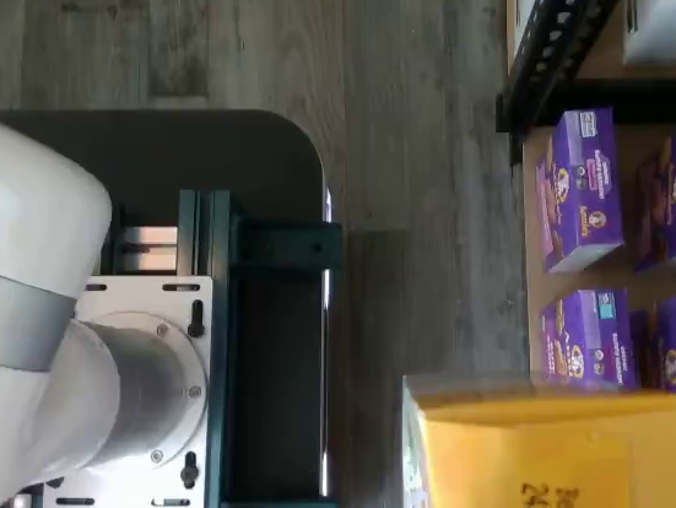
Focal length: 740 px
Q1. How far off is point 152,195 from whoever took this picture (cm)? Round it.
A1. ~70 centimetres

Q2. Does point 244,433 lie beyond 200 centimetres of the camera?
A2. No

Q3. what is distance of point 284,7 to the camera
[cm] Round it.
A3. ~111 centimetres

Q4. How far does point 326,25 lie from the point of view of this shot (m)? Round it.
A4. ~1.10 metres

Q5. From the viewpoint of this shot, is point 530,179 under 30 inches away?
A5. No

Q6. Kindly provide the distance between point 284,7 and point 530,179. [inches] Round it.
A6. ~18 inches

